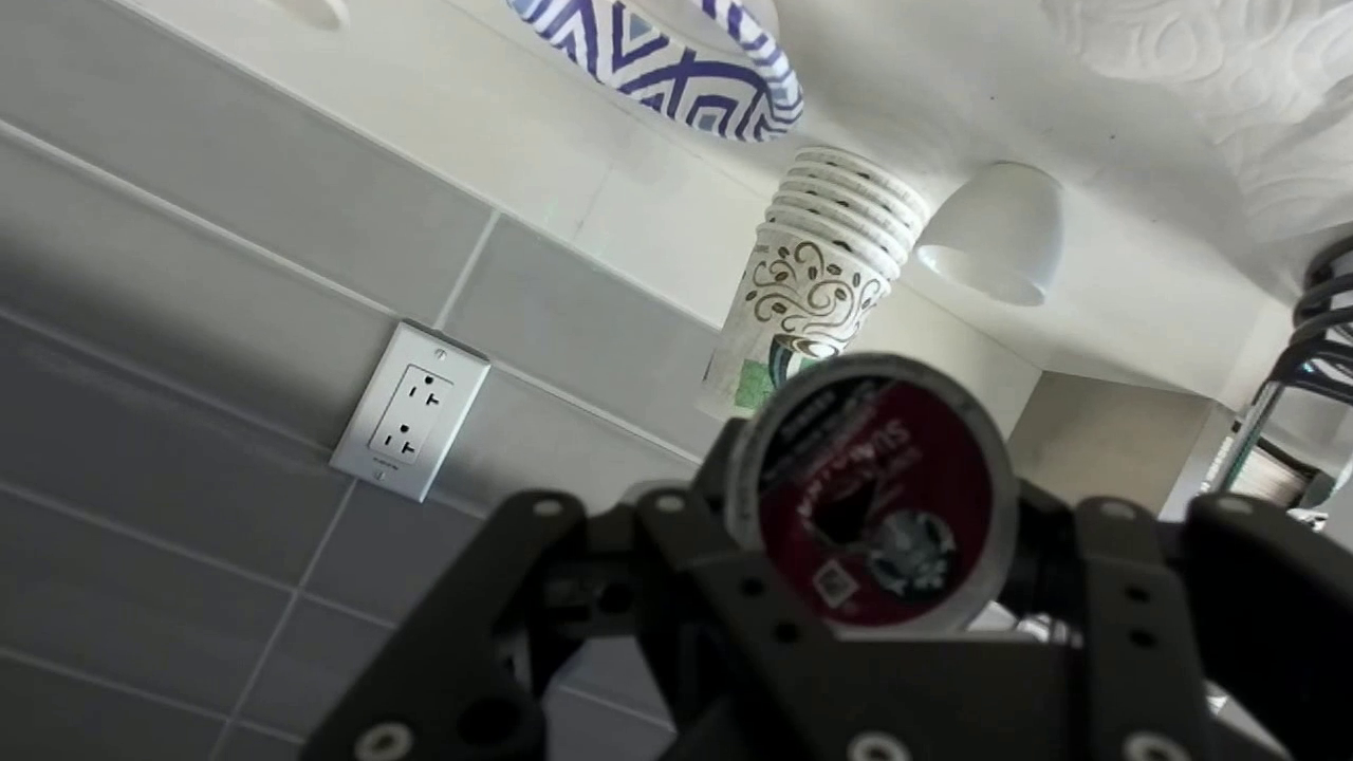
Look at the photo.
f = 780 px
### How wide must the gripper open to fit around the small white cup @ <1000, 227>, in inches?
Approximately 2.2 inches

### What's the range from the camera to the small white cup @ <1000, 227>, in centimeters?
Approximately 33.5 centimeters

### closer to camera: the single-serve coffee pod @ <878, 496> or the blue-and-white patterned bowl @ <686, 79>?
The single-serve coffee pod

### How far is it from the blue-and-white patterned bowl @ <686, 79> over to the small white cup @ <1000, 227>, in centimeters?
Approximately 16.4 centimeters

